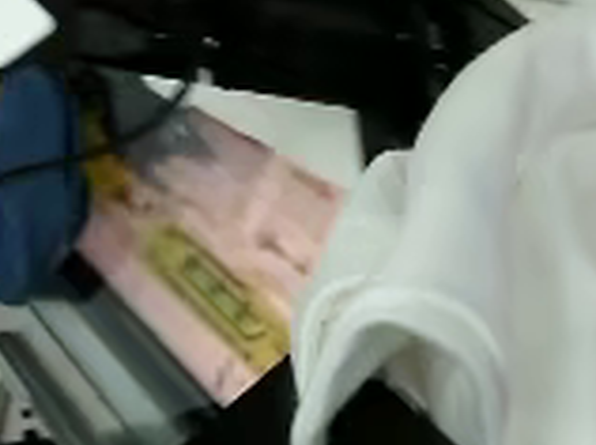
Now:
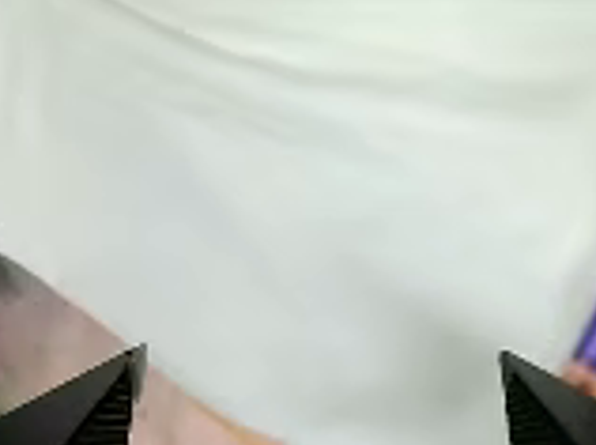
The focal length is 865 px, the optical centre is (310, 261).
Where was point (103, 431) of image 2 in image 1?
on the gripper
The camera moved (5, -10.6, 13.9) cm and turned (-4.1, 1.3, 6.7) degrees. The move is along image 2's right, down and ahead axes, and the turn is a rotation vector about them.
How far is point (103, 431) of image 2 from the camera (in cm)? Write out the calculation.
Same point in image 1: it moves with the camera, so can't triangulate
Estimated depth ≈ 17.4 cm
